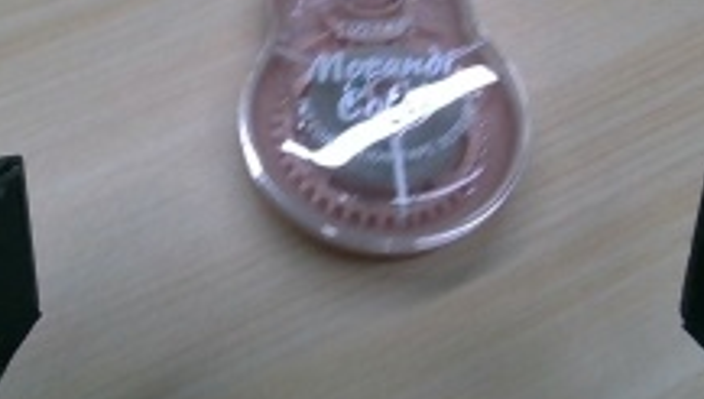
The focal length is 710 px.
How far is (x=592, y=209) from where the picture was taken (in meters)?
0.138

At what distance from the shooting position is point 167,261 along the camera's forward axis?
0.126m

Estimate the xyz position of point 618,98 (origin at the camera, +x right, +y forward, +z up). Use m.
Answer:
(0.055, 0.149, 0.021)

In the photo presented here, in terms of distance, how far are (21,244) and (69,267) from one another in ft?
0.145

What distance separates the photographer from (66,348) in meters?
0.118

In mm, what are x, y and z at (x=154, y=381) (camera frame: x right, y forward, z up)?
(-33, 118, -30)

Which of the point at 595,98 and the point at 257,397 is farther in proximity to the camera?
the point at 595,98

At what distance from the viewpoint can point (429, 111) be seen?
12.5 centimetres

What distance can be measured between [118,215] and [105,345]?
2.4cm

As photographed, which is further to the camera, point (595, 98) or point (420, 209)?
point (595, 98)

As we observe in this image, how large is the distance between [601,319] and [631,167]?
0.032 meters

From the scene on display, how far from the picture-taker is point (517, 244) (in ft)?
0.438

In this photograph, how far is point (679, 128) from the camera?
147mm

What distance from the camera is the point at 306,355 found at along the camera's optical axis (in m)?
0.122

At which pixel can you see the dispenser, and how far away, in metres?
[381, 95], 0.125 metres

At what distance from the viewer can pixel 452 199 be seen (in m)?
0.126
